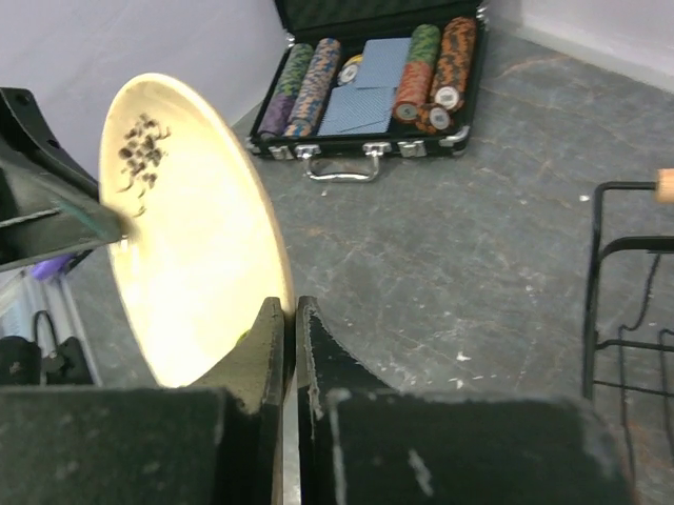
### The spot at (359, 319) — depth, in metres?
Approx. 0.491 metres.

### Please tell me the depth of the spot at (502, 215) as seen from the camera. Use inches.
Approx. 19.5 inches.

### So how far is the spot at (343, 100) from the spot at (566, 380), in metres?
Approx. 0.426 metres.

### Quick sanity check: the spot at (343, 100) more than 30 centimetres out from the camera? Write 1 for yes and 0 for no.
1

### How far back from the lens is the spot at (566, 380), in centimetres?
Approx. 40.3 centimetres.

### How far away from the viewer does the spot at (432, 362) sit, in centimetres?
Approx. 44.5 centimetres.

